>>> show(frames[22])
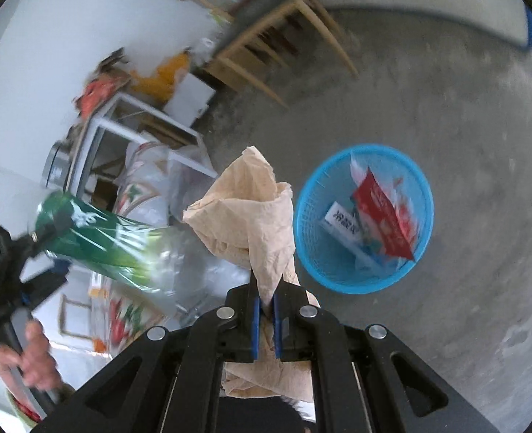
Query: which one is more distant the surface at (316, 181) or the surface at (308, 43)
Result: the surface at (308, 43)
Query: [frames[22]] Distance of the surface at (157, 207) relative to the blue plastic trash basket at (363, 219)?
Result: 40.6 centimeters
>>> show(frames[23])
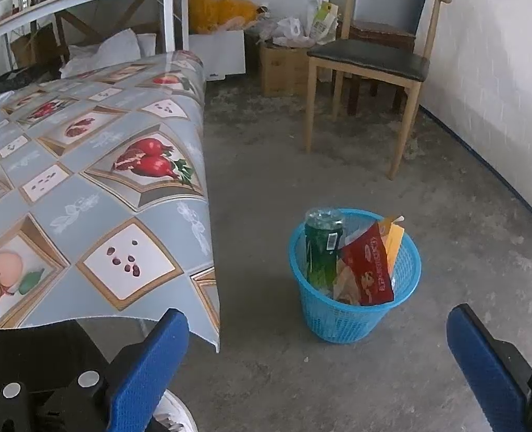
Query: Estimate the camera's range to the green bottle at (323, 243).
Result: 55.1 centimeters
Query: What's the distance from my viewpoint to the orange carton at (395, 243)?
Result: 55.8 centimeters
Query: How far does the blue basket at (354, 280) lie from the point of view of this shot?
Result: 61.7 centimeters
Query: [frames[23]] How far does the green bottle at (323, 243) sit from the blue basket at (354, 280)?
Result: 12.9 centimeters
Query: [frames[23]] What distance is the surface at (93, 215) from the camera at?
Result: 26.6 centimeters
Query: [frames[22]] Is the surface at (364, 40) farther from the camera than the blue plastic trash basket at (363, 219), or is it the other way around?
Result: the surface at (364, 40)
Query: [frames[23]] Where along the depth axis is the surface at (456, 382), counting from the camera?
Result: 55.8 centimeters
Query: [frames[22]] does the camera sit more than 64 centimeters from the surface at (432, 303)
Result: nope
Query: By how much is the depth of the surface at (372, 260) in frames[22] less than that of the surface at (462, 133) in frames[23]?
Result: 93.4 centimeters
